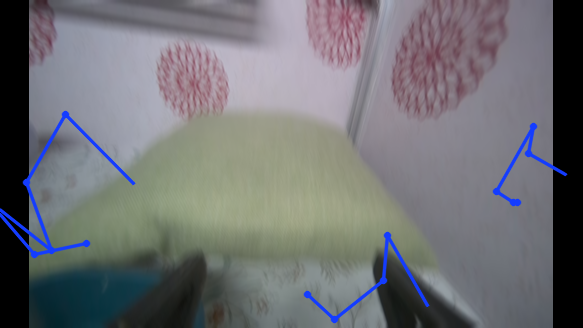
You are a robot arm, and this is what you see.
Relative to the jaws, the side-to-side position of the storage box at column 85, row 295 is 17 centimetres to the left.
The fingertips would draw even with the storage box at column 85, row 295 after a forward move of 3 centimetres.
